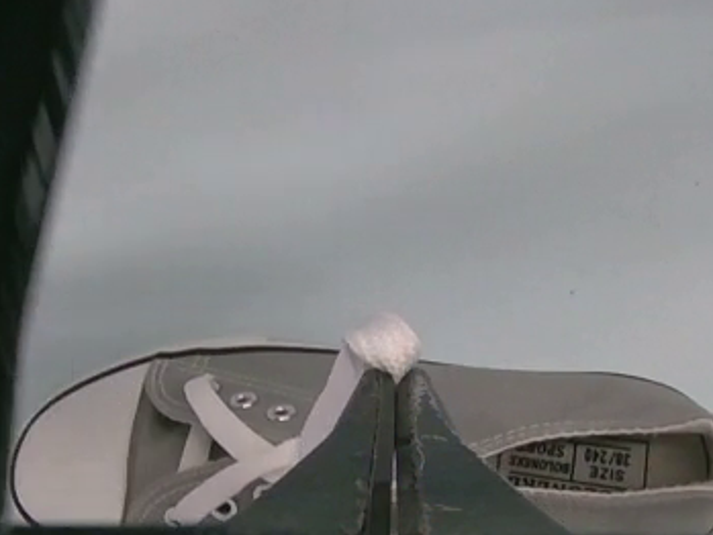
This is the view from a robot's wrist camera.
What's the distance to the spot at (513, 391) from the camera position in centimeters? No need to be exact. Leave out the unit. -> 25
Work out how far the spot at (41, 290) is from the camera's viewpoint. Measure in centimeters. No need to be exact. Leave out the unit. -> 37
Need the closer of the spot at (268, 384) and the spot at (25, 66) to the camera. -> spot at (25, 66)
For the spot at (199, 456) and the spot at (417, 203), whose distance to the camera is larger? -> spot at (417, 203)
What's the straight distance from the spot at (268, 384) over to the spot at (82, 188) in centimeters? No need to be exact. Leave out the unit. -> 16
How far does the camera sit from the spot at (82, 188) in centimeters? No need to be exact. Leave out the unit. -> 38
